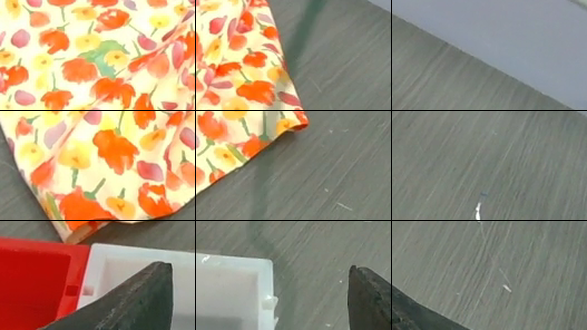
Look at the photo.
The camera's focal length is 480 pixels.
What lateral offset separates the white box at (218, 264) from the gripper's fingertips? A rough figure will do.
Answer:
My estimate is 3 cm to the left.
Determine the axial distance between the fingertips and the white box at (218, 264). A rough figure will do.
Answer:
I'd say 10 cm.
